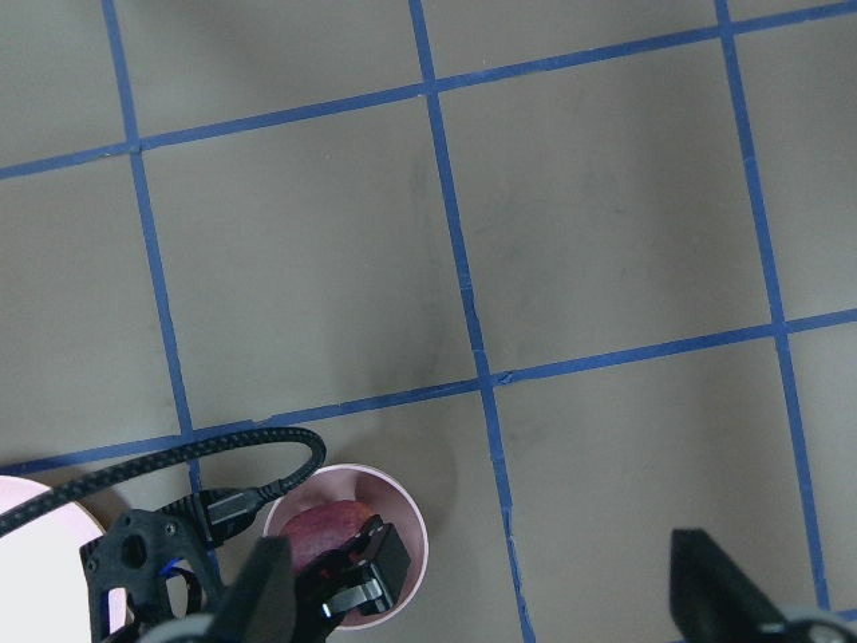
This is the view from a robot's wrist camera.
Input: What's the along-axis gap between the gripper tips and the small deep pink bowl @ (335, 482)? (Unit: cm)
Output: 31.0
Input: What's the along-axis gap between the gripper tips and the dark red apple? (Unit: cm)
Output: 26.0
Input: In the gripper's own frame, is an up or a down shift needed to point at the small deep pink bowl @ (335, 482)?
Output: down
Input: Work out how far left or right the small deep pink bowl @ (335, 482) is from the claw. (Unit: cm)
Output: 8.9 to the left
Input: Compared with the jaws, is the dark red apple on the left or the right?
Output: left
